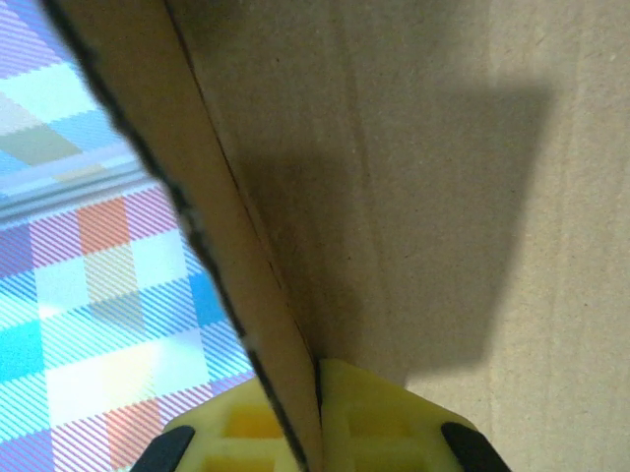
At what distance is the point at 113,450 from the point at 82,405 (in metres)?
0.087

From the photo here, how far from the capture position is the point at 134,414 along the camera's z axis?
597 mm

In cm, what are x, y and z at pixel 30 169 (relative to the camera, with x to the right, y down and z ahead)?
(-44.6, -10.8, 60.9)

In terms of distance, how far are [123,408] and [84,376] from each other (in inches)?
3.36

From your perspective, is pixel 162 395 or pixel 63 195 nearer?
pixel 162 395

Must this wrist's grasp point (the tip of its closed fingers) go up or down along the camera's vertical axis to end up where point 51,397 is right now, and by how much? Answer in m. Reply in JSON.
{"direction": "down", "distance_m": 0.221}

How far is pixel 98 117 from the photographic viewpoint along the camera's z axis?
542 millimetres

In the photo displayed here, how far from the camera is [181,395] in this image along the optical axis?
601mm

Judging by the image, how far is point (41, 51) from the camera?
16.57 inches

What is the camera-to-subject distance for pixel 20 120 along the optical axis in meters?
0.508

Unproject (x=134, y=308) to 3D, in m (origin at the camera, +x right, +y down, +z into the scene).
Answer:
(-0.292, 0.118, 0.638)

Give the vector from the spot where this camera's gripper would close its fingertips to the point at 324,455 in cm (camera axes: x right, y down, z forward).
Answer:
(0.1, -0.3, -3.6)

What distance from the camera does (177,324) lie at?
0.628m

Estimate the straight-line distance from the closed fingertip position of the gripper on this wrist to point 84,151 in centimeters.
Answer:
65.1

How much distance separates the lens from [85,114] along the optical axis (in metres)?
0.530

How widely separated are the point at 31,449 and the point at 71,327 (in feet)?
0.612

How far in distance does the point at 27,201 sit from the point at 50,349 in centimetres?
26.0

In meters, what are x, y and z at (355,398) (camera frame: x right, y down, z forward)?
(0.009, 0.030, 0.072)

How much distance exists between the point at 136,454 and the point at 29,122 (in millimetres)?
504

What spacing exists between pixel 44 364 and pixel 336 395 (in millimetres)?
723

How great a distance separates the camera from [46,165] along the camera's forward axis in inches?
24.13

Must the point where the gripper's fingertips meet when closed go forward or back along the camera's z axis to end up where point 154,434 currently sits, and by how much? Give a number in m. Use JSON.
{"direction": "forward", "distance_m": 0.496}

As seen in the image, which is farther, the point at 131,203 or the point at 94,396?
the point at 131,203

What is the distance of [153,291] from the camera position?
64.3 cm

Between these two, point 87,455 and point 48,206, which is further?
point 48,206
